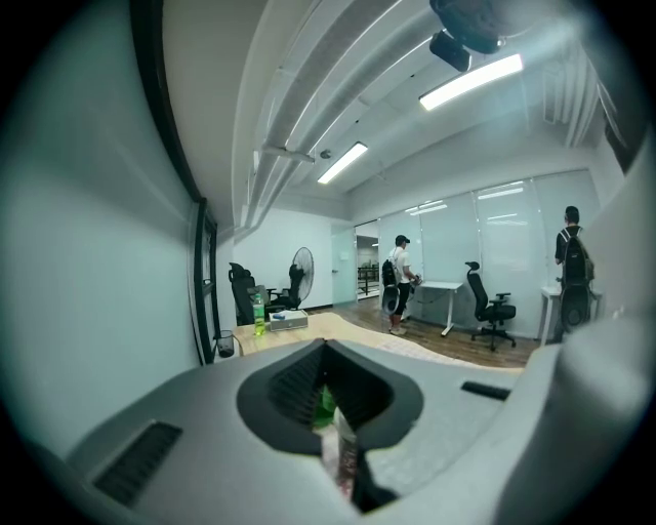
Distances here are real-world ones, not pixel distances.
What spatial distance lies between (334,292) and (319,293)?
40.9 centimetres

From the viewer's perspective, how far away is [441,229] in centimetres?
226.2

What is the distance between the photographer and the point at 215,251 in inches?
71.49

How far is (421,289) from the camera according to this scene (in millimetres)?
2526

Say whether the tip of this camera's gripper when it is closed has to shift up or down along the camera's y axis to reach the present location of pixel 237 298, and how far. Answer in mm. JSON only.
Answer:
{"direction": "down", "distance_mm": 244}

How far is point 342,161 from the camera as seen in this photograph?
206.3 centimetres

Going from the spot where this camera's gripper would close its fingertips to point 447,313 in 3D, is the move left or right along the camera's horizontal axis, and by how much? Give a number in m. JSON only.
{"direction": "right", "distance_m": 2.006}

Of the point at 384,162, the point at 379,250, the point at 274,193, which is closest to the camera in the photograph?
the point at 274,193

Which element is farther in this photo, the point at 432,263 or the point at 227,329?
the point at 432,263

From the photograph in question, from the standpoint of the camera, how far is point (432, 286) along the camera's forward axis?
202.1 centimetres

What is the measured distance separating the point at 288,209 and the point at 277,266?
4.205 ft

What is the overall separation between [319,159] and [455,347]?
366.6 centimetres

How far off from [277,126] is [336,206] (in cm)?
336.2

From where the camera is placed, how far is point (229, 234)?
6.278 ft

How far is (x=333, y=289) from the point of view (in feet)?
12.318

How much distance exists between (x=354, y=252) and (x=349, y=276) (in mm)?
650

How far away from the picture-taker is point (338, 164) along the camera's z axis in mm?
2146

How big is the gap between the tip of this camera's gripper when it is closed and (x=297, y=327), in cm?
90.2

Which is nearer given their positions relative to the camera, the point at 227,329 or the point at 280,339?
the point at 280,339

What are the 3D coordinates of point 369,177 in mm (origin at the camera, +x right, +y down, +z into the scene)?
(1033, -2062, 3407)

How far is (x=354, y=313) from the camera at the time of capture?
3.317 m

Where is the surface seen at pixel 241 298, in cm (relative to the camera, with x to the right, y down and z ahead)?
(-75.4, 32.0, 124.4)

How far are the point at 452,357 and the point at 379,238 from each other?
2684 mm

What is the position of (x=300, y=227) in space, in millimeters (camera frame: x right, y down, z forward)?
(-592, -809, 3429)

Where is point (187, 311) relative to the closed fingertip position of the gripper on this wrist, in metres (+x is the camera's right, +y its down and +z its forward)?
(-1.111, 0.331, 0.834)

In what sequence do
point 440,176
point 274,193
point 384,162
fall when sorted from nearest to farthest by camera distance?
point 274,193 < point 440,176 < point 384,162

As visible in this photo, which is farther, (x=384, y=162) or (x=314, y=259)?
(x=314, y=259)
